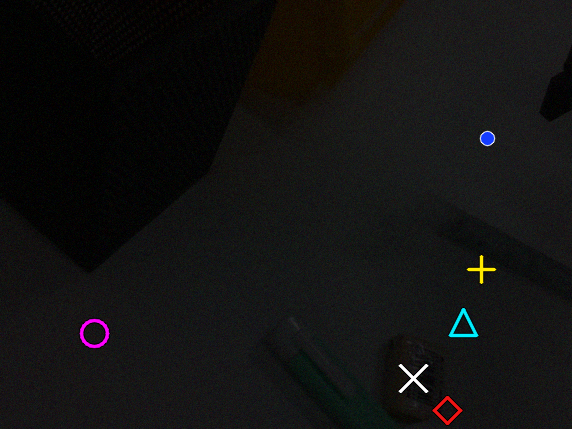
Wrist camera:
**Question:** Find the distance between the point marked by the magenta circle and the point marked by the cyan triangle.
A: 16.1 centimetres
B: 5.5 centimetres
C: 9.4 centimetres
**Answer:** A: 16.1 centimetres

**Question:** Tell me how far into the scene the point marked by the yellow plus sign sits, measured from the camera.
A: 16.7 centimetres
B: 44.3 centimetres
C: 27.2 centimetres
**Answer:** C: 27.2 centimetres

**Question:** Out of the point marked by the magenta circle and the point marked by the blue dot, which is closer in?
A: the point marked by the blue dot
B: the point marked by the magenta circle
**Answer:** B: the point marked by the magenta circle

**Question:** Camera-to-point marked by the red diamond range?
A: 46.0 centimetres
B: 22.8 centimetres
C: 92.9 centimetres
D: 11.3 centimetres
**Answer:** B: 22.8 centimetres

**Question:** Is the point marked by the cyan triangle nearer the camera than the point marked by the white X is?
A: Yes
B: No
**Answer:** B: No

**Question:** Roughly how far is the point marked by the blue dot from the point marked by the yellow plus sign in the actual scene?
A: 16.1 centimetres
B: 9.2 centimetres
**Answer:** B: 9.2 centimetres

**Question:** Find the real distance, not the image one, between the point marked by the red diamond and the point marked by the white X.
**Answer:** 2.8 centimetres

